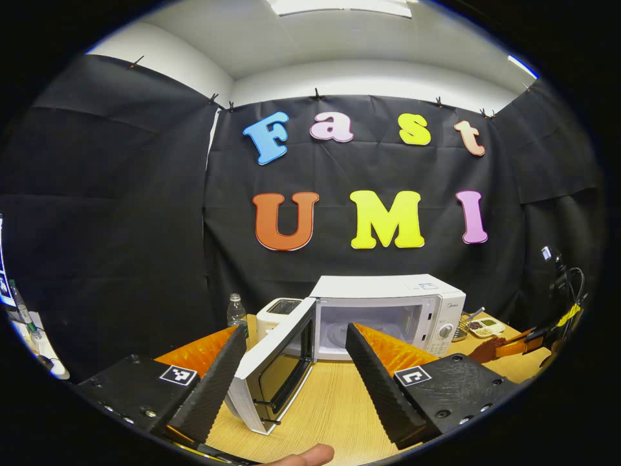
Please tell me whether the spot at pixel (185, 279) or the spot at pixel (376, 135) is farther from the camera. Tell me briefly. The spot at pixel (376, 135), by depth.
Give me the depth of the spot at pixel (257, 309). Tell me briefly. 86.5 centimeters, roughly.
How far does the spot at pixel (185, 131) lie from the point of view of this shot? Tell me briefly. 77.2 centimeters or so.
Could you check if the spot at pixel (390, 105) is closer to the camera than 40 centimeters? No.
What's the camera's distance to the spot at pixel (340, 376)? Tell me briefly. Depth: 38.4 centimeters.
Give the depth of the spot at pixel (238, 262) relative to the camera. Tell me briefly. 87.4 centimeters.
